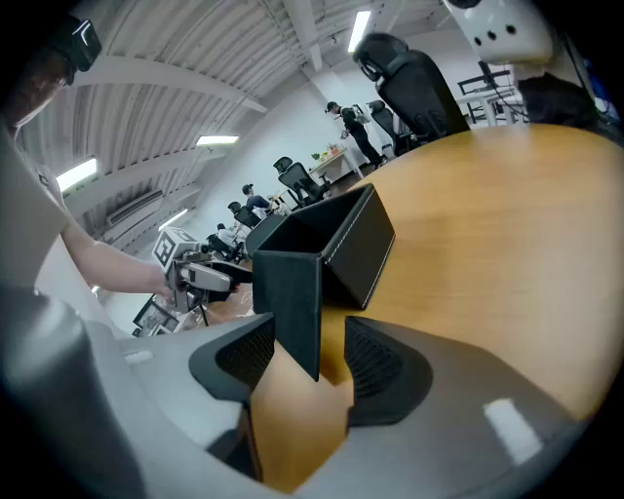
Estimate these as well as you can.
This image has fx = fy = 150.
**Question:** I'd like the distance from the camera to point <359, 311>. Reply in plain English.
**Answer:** Estimated at 164 millimetres.

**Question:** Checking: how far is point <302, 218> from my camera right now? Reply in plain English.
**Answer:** I'd estimate 279 millimetres.

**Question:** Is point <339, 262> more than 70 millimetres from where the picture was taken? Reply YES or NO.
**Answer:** YES

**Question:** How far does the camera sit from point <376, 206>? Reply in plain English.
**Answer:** 182 millimetres or so.

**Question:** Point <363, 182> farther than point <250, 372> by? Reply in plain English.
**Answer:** Point <363, 182> is farther by 393 millimetres.

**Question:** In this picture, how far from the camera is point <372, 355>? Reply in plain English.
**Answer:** 60 millimetres or so.

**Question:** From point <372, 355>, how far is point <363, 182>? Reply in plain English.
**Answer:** Just about 497 millimetres.

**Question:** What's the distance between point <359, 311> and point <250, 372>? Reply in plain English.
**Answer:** Around 136 millimetres.

